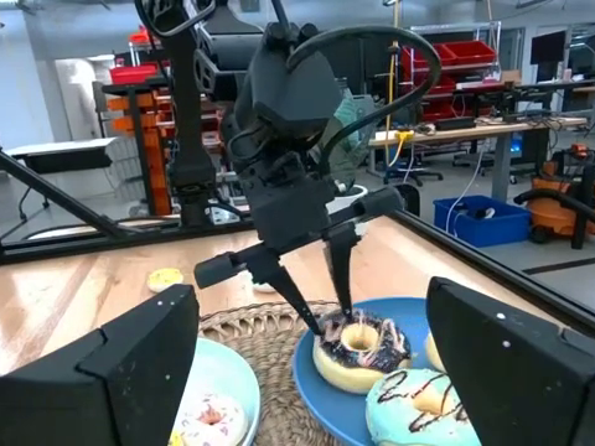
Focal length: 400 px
- farther from camera: pixel (310, 364) or pixel (517, 237)?
- pixel (517, 237)
- Quick one: depth of pixel (589, 289)?
- 82 in
- If I'm looking through this camera, how far away is pixel (386, 331)?
- 14 in
- camera distance: pixel (32, 279) less than pixel (74, 174)?
- yep
- Give me the depth of pixel (228, 398).
- 12 in
- How long would a straight line from pixel (32, 279) to pixel (517, 237) be?
- 112 in
